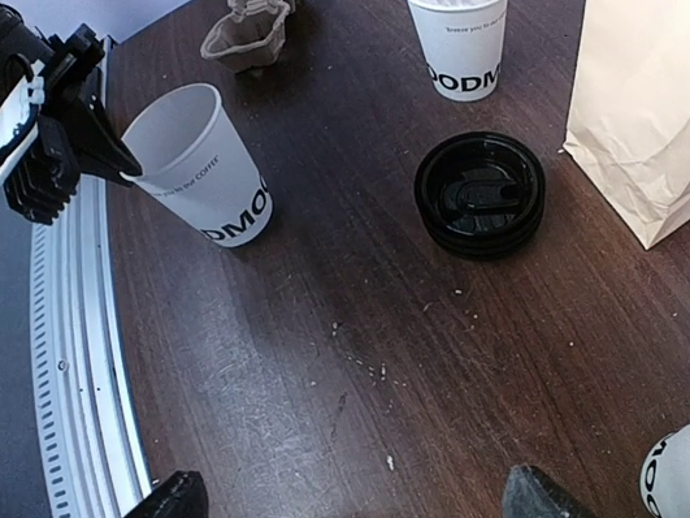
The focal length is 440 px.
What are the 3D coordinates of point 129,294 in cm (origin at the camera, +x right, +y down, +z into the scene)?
(-20.1, 3.3, 37.6)

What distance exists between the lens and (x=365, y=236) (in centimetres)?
33.9

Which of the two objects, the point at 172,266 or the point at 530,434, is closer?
the point at 530,434

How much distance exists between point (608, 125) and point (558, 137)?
0.091 meters

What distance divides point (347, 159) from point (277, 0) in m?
0.250

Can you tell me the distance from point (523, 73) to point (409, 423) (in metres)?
0.328

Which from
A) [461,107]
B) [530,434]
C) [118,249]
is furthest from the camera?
[118,249]

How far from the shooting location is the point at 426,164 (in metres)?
0.302

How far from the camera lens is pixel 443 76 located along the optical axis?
355mm

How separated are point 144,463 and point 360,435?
0.178 meters

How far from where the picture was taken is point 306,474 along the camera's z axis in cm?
27.1

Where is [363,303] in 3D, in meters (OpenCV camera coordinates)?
(0.013, 0.032, 0.315)

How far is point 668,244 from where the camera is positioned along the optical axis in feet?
0.888

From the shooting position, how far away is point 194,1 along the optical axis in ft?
2.025

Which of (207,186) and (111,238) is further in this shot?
(111,238)

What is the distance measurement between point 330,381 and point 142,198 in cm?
28.3

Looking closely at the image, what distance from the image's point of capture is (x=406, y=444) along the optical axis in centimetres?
26.5

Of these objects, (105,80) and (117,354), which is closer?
(117,354)

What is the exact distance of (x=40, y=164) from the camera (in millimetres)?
157

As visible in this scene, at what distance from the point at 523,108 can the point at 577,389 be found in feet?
0.797

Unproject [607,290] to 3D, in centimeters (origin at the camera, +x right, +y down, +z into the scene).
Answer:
(18.4, 2.2, 27.1)

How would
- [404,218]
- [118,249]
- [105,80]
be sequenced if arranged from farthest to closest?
1. [105,80]
2. [118,249]
3. [404,218]

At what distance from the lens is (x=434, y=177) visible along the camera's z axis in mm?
301
